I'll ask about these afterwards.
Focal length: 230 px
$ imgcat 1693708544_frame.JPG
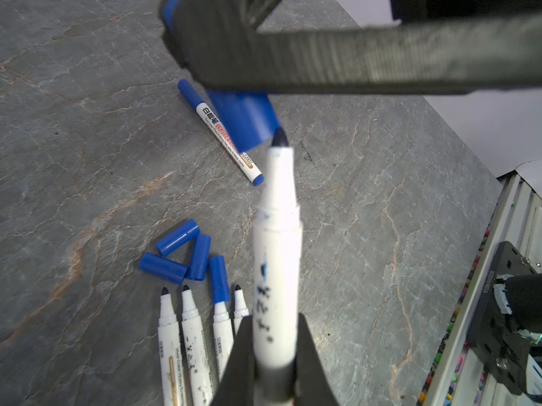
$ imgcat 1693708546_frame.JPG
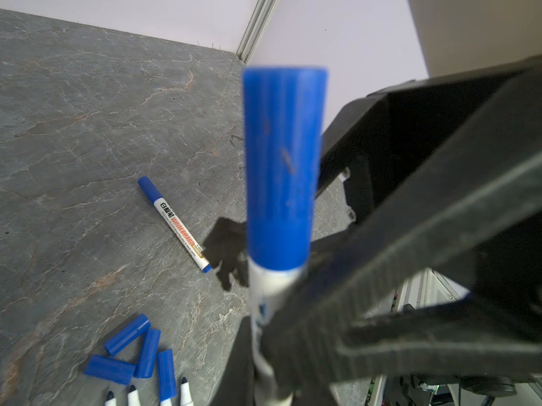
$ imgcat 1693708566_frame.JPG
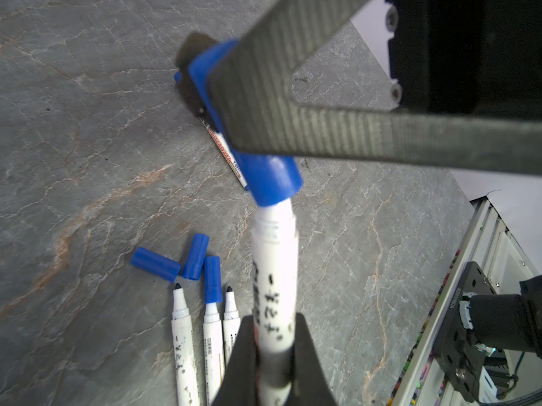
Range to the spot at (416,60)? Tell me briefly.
Around 6.6 cm.

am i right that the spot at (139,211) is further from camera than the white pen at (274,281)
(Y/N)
Y

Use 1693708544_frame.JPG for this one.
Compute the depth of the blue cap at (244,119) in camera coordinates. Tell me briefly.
I'd say 5.5 cm.

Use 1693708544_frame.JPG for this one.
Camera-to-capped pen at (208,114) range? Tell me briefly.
Close to 23.9 cm.

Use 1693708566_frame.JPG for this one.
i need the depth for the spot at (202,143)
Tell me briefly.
The depth is 23.2 cm.

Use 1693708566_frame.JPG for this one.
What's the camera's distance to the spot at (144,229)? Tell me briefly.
18.2 cm.

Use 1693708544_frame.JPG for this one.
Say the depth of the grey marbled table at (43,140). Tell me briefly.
Close to 18.6 cm.

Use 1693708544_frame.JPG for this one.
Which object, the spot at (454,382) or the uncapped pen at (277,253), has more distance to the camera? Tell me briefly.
The spot at (454,382), I'd say.

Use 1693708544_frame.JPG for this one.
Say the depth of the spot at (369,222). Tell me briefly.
Somewhere near 28.1 cm.

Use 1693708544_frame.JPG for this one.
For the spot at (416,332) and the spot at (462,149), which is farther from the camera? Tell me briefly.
The spot at (462,149) lies farther out.

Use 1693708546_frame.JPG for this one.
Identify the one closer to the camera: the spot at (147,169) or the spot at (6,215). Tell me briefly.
Closer: the spot at (6,215)

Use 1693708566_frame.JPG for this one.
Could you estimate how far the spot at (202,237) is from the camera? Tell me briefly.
The spot at (202,237) sits about 18.9 cm away.

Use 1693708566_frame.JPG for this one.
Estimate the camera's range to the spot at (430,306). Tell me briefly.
About 31.3 cm.

